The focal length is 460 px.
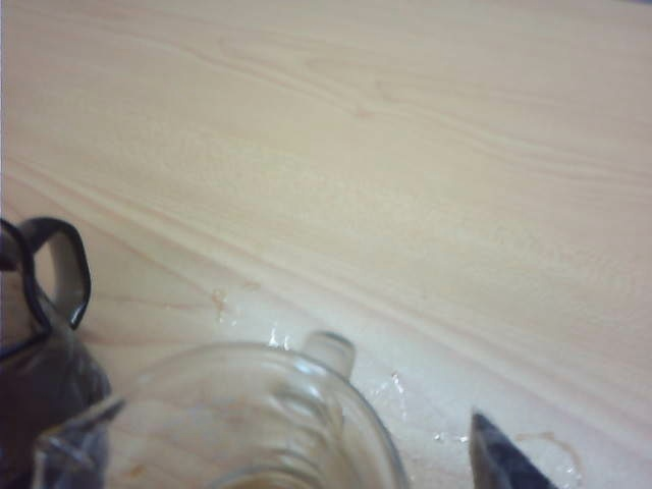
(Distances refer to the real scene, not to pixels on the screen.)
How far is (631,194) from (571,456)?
5.21 inches

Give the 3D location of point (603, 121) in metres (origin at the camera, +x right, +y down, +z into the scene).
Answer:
(0.147, -0.066, 0.251)

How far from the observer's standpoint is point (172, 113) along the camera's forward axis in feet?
0.836

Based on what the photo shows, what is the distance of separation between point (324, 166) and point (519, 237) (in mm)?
94

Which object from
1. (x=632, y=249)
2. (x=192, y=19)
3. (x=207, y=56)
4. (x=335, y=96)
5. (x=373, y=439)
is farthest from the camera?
(x=192, y=19)

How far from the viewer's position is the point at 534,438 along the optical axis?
0.141m

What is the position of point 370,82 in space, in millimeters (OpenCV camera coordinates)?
(23, -97, 279)

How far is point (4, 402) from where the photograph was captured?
0.325 feet

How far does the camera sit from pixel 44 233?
13.5cm

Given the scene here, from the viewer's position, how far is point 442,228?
0.651ft

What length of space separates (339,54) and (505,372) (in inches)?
8.93

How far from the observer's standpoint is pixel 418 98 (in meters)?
0.267

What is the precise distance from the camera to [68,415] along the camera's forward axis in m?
0.123

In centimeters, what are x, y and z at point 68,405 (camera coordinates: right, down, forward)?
(-6.9, 4.3, 12.3)

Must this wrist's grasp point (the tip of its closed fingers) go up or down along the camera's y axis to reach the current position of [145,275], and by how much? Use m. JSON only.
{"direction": "up", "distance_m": 0.025}

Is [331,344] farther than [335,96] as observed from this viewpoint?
No

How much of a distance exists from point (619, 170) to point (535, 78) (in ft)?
0.285

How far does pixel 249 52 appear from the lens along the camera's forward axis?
0.302 m

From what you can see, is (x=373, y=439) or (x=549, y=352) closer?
(x=373, y=439)

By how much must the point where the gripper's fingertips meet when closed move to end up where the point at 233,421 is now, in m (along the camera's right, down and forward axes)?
(-0.021, 0.017, 0.045)

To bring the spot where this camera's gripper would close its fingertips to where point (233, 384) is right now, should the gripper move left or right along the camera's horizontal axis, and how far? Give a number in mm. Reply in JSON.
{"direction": "left", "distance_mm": 23}

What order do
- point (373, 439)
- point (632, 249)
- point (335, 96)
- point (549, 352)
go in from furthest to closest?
point (335, 96) > point (632, 249) > point (549, 352) > point (373, 439)

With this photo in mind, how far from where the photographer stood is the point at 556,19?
0.336 m

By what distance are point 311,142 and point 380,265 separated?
0.285ft

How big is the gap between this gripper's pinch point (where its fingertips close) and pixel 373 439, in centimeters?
5.3

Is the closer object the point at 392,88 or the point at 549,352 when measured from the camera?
the point at 549,352
